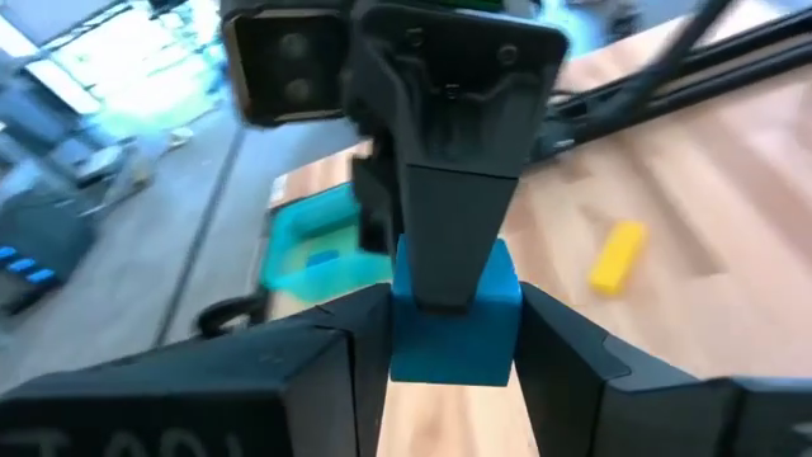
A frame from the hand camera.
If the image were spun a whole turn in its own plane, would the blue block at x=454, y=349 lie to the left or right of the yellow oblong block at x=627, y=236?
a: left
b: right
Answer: a: left
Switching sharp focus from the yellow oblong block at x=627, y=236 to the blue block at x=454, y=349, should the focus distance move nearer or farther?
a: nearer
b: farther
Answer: a: nearer
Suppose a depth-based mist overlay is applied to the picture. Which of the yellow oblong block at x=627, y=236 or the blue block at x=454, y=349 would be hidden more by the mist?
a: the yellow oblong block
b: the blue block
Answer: a: the yellow oblong block
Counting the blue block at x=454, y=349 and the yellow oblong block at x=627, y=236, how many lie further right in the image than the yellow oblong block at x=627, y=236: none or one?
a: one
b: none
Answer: b: none
